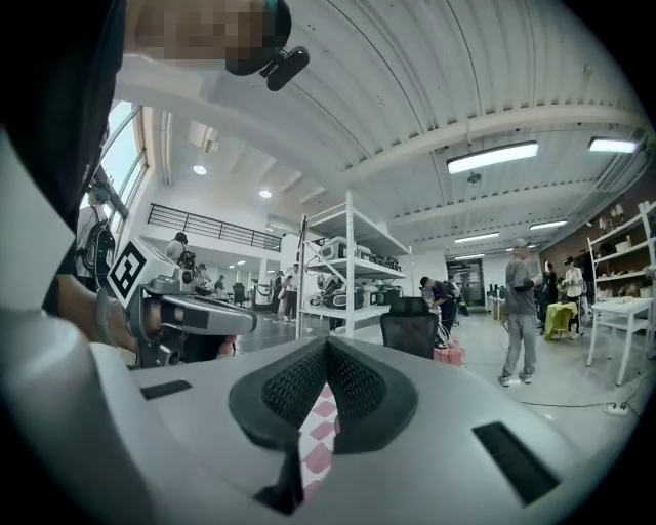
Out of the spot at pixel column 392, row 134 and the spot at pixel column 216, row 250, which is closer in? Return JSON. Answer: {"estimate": "spot at pixel column 392, row 134"}
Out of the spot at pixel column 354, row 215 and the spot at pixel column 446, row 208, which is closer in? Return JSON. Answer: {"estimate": "spot at pixel column 354, row 215"}
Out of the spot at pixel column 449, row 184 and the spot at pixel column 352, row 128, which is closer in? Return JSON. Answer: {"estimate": "spot at pixel column 352, row 128"}
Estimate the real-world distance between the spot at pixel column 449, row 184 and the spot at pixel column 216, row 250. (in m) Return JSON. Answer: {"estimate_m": 7.61}
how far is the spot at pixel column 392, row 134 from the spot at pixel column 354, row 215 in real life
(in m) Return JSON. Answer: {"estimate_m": 1.21}
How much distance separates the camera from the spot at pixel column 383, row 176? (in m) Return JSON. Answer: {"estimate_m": 2.18}
